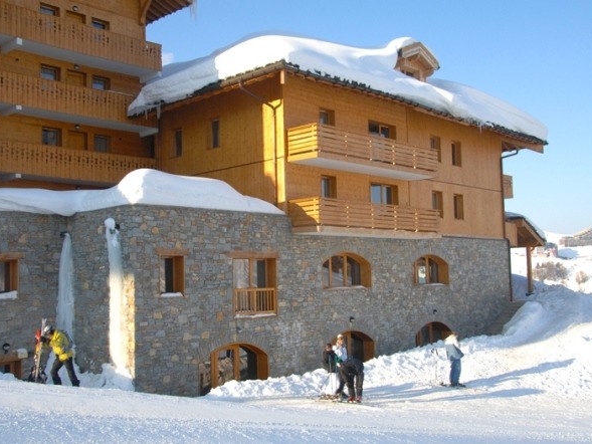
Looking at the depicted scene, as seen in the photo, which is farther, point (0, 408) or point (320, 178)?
point (320, 178)

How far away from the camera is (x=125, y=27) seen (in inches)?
881

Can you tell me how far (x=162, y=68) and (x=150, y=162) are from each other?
363 centimetres

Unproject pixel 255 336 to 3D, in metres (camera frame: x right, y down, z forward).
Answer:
(-1.05, 2.98, 17.04)

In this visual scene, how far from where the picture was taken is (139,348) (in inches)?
576

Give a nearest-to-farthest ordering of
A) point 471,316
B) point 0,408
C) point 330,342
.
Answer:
1. point 0,408
2. point 330,342
3. point 471,316

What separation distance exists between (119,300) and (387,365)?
731cm

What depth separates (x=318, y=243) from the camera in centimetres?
1905

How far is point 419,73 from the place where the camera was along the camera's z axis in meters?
25.2

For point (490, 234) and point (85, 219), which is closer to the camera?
point (85, 219)

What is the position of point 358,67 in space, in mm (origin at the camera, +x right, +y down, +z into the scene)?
(1938, -4803, 20392)

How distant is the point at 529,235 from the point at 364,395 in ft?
59.2

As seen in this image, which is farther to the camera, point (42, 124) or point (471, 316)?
point (471, 316)

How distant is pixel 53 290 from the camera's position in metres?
16.7

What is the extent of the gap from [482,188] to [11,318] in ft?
60.3

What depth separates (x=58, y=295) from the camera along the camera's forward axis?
16696 millimetres

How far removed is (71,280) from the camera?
16.7 meters

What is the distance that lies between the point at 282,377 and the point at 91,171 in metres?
8.95

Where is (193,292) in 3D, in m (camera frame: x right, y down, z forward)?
(-2.49, 1.72, 15.83)

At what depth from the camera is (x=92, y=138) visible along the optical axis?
21558 mm

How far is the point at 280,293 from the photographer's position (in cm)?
1779

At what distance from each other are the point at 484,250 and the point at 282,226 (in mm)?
11159

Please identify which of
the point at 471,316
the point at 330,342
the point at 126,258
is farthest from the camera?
the point at 471,316
